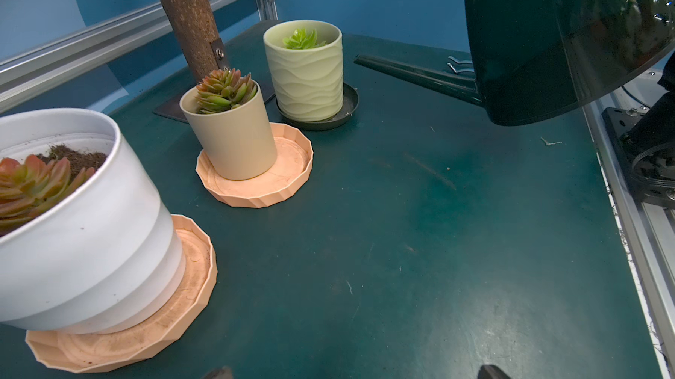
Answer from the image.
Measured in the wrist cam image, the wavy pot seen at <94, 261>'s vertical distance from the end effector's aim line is 0.6 centimeters up.
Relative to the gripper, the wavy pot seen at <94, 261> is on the left.
